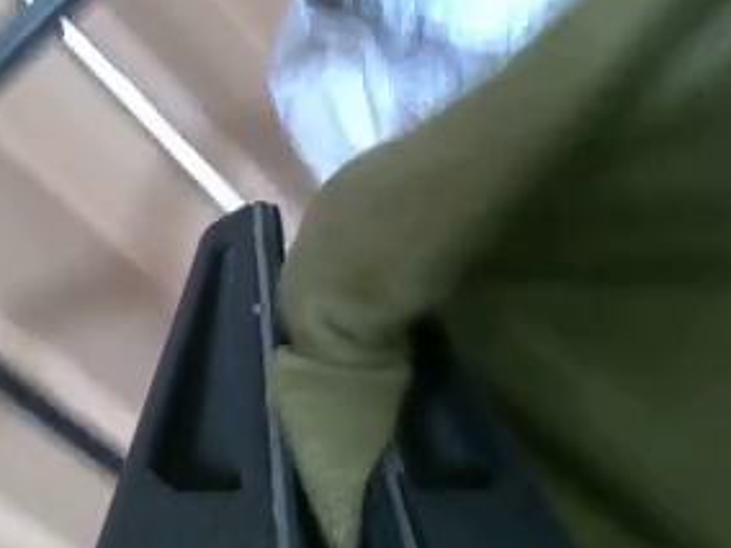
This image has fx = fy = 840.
distance camera to point (39,29) ... 37.5 cm
distance from point (39,29) to point (68,374) ... 45.7 cm
closer one (point (68,374), point (104,106)) ... Point (104,106)
deeper object, point (93,299) vs point (140,34) ... Point (93,299)
